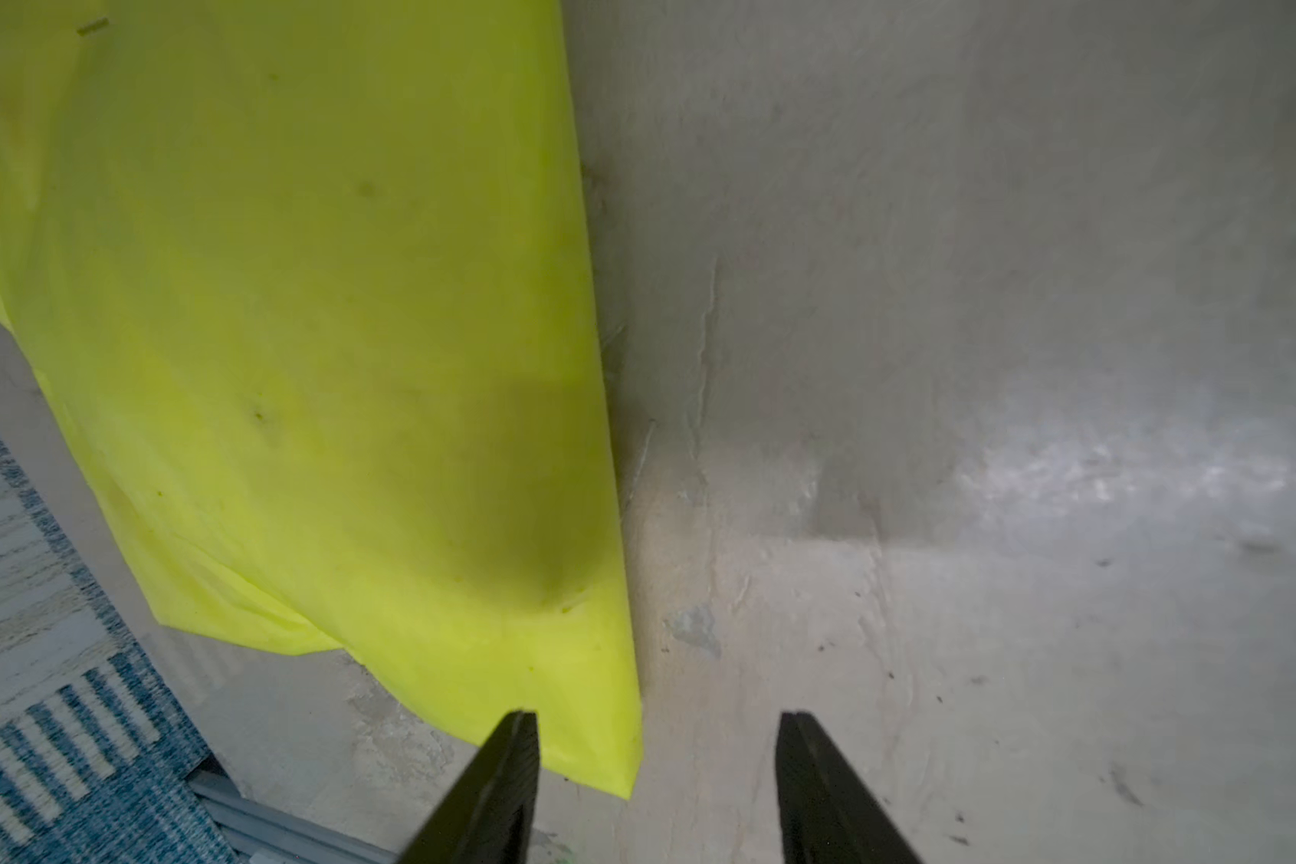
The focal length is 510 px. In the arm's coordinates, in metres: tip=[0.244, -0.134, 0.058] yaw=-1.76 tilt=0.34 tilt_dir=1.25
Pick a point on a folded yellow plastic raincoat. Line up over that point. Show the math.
Folded yellow plastic raincoat: at (309, 317)
Spot straight below the gripper: (729, 580)
Offset right in the picture ~ -0.079 m
Offset up in the picture ~ 0.066 m
Picture right, in the arm's axes = (cos(yaw), sin(yaw)) = (cos(-1.76), sin(-1.76)) = (-0.188, -0.982)
Picture up, in the arm's axes = (-sin(yaw), cos(yaw)) = (0.982, -0.188)
Move = offset right * picture right + offset up * picture up = -0.079 * (-0.188, -0.982) + 0.066 * (0.982, -0.188) = (0.080, 0.065) m
Goal = tip + move = (0.244, -0.134) + (0.080, 0.065) = (0.324, -0.069) m
Distance to move = sqrt(0.080**2 + 0.065**2) = 0.103 m
Lined up to begin with (within 0.02 m)? 0.103 >= 0.02, so no
